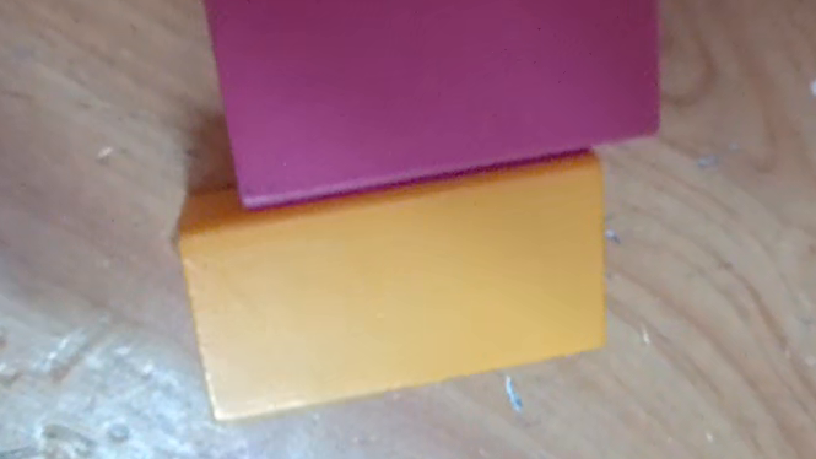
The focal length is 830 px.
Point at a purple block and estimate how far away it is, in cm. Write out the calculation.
Pixel: (428, 63)
Endpoints: (222, 92), (658, 31)
Size in pixels = sqrt((658 - 222)**2 + (92 - 31)**2) = 440 px
Actual size ~ 5.9 cm
Depth = focal length * actual size / size in pixels = 830 * 5.9 / 440 = 11.1 cm
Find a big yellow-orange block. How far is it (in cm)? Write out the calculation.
Pixel: (372, 292)
Endpoints: (192, 309), (603, 268)
Size in pixels = sqrt((603 - 192)**2 + (309 - 268)**2) = 413 px
Actual size ~ 5.9 cm
Depth = focal length * actual size / size in pixels = 830 * 5.9 / 413 = 11.9 cm
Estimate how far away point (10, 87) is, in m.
0.113
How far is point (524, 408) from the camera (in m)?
0.144
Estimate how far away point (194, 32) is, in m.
0.116
